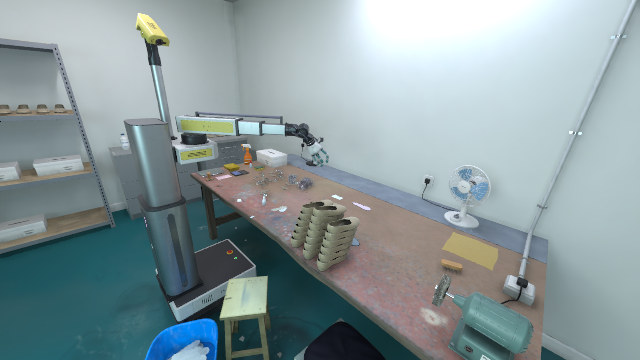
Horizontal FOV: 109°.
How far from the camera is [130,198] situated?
2.638 m

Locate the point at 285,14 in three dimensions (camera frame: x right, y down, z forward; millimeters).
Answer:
(-380, -1821, 2537)

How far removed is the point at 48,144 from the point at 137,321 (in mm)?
2163

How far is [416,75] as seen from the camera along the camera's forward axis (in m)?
1.744

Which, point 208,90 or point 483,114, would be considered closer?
point 483,114

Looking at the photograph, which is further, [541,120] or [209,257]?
[209,257]

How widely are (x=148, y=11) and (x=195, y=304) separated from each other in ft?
10.296

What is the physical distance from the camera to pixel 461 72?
154.4 cm

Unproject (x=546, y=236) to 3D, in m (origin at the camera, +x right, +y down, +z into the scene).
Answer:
(1.409, 0.351, 1.434)

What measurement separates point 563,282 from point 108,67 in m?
4.370

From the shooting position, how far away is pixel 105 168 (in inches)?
107.40

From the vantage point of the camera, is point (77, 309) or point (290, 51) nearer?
point (77, 309)

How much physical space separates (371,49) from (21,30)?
3.103 m

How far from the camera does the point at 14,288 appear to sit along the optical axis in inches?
70.49

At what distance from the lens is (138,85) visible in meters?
2.725

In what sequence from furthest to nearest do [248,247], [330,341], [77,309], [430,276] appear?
[248,247], [77,309], [430,276], [330,341]

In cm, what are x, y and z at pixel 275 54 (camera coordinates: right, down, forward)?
(-54.1, -152.6, 280.4)

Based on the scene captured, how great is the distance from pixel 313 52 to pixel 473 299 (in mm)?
2431

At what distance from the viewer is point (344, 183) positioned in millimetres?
2135

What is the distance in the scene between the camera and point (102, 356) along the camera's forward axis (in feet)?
4.536

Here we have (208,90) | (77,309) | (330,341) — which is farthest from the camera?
(208,90)

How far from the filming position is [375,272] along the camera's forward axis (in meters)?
1.104

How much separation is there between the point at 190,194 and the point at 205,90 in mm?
1471
